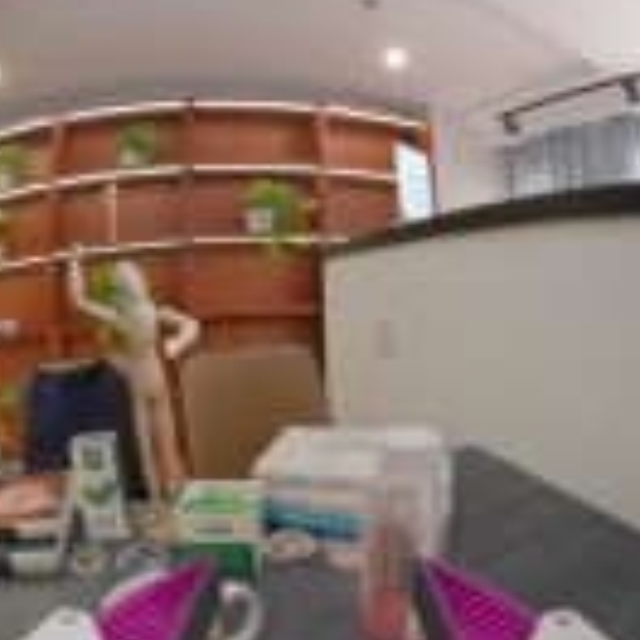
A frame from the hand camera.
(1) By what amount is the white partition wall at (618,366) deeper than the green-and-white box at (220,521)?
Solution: about 7 centimetres
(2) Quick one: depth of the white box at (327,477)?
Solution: about 46 centimetres
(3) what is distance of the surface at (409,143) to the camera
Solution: about 282 centimetres
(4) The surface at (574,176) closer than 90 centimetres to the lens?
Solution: no
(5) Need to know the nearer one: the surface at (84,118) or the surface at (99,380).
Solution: the surface at (99,380)
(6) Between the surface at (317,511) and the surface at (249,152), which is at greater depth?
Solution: the surface at (249,152)
